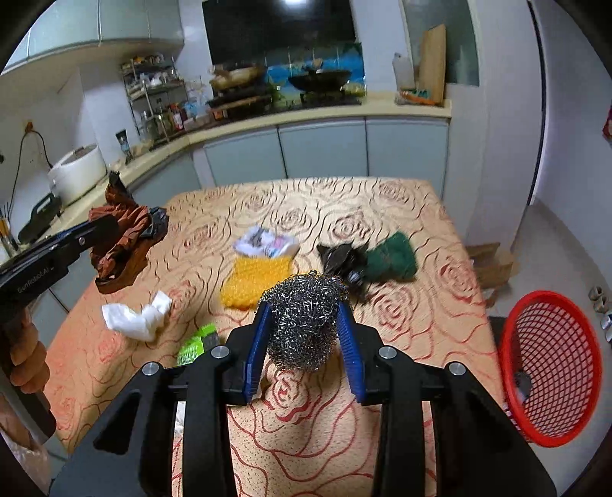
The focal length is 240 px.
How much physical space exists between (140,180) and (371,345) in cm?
88.3

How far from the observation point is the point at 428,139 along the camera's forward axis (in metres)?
0.827

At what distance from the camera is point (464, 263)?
248 millimetres

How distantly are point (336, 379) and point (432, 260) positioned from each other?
7.30 inches

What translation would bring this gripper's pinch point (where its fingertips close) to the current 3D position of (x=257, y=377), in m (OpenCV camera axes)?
(-0.017, 0.007, -0.057)

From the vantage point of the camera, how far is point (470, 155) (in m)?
0.676

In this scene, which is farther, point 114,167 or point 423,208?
point 114,167

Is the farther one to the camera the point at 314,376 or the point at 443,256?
the point at 443,256

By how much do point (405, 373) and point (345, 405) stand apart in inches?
5.06

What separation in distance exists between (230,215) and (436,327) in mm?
386

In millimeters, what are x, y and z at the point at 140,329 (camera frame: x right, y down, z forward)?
(-185, 89, 209)

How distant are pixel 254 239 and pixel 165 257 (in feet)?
0.623

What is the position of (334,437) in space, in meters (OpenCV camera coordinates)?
(0.023, 0.143, 0.138)

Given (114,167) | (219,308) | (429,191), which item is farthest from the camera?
(114,167)

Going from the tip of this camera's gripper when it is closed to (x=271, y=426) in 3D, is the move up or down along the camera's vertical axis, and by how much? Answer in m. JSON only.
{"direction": "down", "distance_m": 0.106}

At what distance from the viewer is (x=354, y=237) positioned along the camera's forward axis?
322 mm

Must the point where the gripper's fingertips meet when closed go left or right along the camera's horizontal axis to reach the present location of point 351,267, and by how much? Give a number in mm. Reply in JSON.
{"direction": "right", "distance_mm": 44}

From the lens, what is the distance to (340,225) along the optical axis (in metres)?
0.349

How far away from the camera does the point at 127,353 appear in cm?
21.3

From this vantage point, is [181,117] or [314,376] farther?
[181,117]

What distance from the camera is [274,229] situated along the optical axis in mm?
368

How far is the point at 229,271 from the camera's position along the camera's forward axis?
30.8 cm

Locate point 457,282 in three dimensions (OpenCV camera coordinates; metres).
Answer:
(0.177, 0.036, 0.229)

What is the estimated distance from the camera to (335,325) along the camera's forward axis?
0.126 meters

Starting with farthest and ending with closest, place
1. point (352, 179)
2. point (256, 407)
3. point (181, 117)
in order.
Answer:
point (181, 117) → point (352, 179) → point (256, 407)

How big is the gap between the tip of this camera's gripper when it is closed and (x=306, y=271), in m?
0.156

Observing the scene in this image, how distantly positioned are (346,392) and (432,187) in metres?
0.404
